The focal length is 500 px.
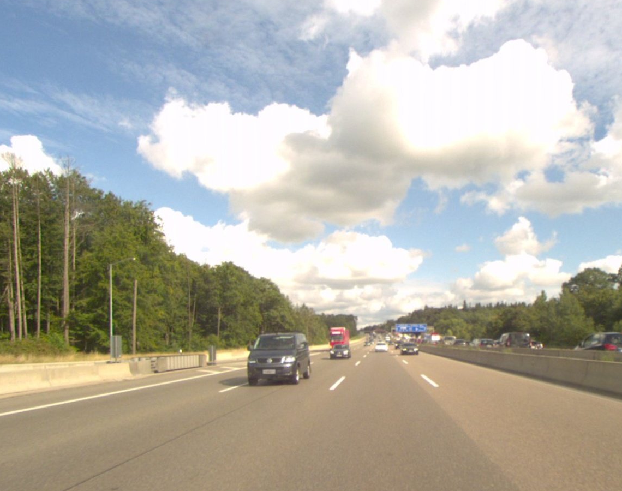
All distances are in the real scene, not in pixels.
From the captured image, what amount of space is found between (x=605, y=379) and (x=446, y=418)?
611 centimetres

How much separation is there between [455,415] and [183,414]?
21.4 feet

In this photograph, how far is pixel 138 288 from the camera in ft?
236

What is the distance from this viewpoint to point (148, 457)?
7457 millimetres

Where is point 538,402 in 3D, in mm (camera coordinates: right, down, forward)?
(5684, 3859, 11236)

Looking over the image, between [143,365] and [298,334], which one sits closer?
[298,334]

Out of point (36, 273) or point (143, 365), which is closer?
point (143, 365)

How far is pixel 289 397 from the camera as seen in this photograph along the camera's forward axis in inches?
589

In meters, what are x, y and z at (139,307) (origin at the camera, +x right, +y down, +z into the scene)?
(-23.39, 9.25, 73.21)

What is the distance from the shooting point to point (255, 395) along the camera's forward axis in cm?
1564

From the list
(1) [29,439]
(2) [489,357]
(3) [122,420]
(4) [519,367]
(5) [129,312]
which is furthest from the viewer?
(5) [129,312]

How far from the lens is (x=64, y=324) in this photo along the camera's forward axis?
82.7 m

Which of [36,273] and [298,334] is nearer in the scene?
[298,334]

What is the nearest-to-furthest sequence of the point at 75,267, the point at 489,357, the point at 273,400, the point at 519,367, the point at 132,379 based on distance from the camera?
the point at 273,400 → the point at 519,367 → the point at 132,379 → the point at 489,357 → the point at 75,267

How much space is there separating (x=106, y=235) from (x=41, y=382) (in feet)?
185

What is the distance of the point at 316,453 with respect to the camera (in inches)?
281

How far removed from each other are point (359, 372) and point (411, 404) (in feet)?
43.9

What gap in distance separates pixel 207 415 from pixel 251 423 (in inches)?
79.4

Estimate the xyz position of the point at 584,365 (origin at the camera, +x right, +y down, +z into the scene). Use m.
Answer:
(8.50, 3.64, 14.01)

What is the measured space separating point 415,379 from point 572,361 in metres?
6.36

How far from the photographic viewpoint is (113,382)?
23.4 metres

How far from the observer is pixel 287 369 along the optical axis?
17.9 meters

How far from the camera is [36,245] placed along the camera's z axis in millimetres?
81712
